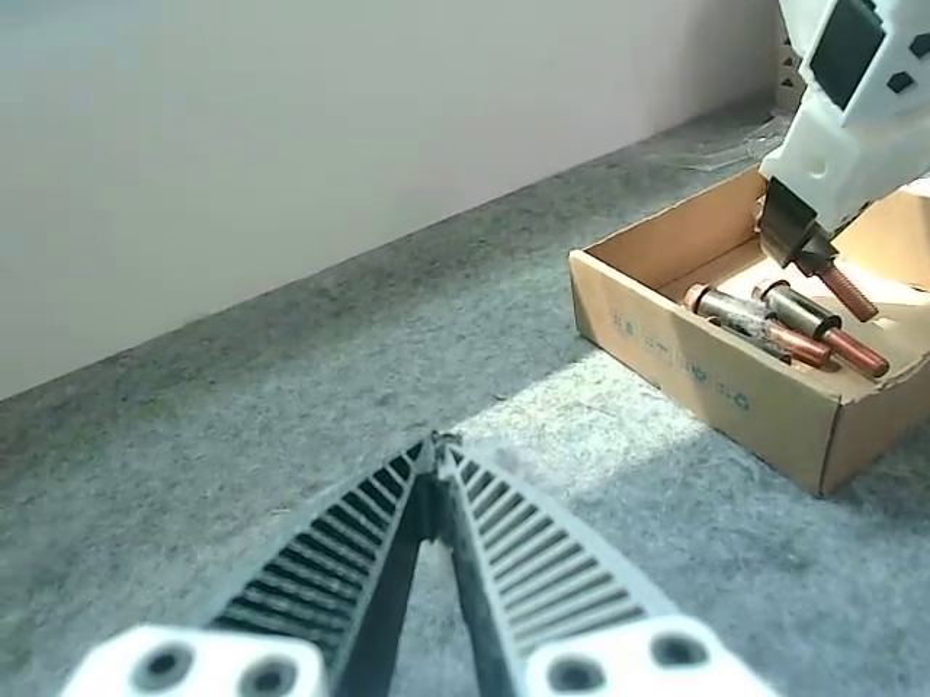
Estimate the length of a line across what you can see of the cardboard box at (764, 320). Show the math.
Physical size ~ 16.0 cm
Edge pixels: (633, 227), (912, 426)
Size in pixels = sqrt((912 - 633)**2 + (426 - 227)**2) = 343 px
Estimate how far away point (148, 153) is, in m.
0.408
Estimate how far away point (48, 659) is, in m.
0.262
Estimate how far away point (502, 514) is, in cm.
10.7
